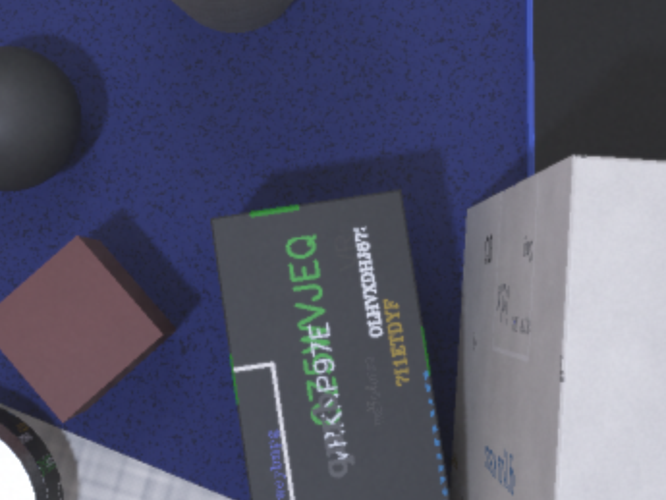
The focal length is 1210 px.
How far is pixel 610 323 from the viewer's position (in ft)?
0.964

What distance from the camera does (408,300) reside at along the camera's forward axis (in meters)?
0.415

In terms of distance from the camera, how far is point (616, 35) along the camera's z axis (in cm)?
49.2

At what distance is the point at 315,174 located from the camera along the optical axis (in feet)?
1.629

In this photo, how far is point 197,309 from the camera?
0.494 meters

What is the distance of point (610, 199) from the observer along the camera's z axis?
0.967ft
